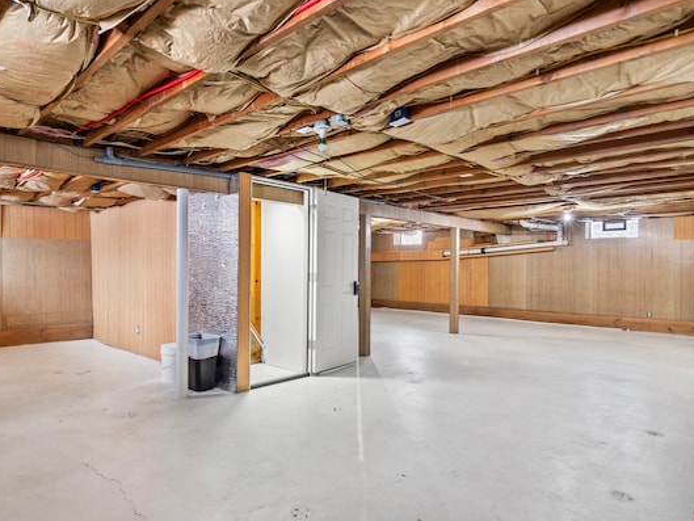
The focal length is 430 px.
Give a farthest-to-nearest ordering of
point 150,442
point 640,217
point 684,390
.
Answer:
point 640,217, point 684,390, point 150,442

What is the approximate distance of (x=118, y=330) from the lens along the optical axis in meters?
6.23

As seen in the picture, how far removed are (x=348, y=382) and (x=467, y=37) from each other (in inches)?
142

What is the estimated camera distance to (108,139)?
3240mm

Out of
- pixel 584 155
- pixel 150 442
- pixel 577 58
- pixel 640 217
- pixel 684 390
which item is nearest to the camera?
pixel 577 58

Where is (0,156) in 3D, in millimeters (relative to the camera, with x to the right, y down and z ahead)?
(-2420, -724, 2862)

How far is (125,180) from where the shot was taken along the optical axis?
3.53m

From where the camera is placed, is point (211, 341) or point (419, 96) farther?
point (211, 341)

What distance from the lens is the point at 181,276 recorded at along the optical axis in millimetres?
4033

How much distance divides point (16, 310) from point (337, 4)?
739cm

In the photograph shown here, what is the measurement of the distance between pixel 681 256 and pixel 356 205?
6.67 meters

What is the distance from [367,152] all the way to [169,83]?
1862 millimetres

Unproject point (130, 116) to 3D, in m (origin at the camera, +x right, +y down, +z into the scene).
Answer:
(-1.32, -0.88, 2.55)

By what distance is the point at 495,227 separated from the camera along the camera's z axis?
9.70 m

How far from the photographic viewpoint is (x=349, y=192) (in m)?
5.87

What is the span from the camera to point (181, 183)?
389 cm

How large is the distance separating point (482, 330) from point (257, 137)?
6.72 metres

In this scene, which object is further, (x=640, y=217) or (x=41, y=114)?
(x=640, y=217)

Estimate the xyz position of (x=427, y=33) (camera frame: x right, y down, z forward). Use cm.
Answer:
(32, -91, 174)

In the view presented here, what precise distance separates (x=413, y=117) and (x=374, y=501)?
2.24m

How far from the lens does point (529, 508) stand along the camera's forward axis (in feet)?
7.59

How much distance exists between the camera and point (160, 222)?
5362mm

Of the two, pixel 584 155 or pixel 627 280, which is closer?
pixel 584 155
